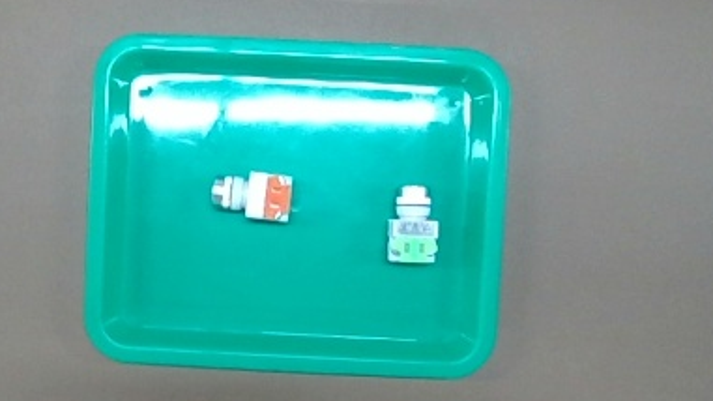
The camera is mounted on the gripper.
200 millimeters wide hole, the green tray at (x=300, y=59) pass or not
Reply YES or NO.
NO
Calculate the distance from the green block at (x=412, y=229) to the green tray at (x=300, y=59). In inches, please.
6 inches
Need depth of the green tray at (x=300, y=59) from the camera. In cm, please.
58 centimeters
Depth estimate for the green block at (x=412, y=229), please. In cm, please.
58 centimeters
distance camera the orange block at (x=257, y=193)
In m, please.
0.59 meters
